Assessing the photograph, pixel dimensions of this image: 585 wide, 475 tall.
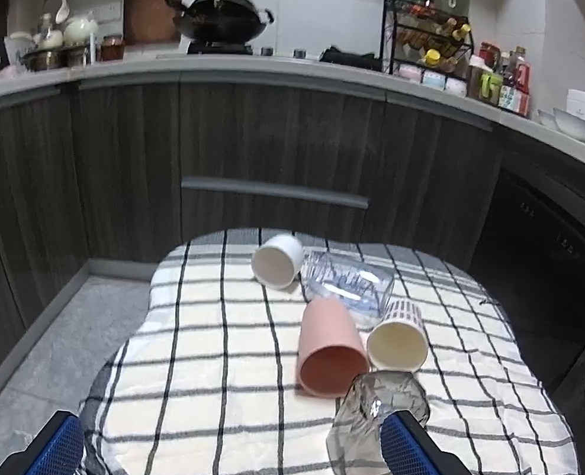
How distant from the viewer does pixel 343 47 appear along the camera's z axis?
1.417 m

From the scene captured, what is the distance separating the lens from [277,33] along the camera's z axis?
4.588 feet

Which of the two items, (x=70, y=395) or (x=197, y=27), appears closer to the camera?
(x=70, y=395)

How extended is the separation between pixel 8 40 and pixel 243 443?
1714mm

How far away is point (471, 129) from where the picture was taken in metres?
1.004

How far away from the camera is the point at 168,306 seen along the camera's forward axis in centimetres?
46.1

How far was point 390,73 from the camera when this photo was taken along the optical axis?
4.073 ft

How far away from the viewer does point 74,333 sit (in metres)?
1.006

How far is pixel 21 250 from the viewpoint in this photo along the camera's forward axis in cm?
82.2

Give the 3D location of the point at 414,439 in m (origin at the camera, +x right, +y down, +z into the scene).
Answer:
(0.037, 0.054, 0.087)

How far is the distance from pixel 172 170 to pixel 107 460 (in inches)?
38.70

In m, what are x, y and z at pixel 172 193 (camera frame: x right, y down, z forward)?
(-0.384, -0.154, 1.136)

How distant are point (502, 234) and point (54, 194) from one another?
138.6 cm

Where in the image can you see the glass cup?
[373, 427]

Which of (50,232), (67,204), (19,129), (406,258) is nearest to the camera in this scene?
(406,258)

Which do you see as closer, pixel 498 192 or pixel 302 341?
pixel 302 341

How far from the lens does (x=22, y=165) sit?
31.34 inches

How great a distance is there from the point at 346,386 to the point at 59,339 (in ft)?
3.374
